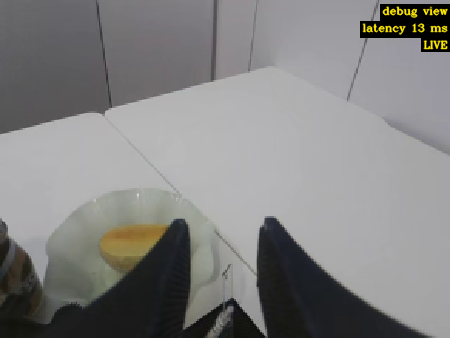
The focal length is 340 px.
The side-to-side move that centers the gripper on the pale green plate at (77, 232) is 19.9 cm left.
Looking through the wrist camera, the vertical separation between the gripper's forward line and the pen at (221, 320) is 19.3 cm down.
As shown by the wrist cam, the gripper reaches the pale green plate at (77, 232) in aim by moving down.
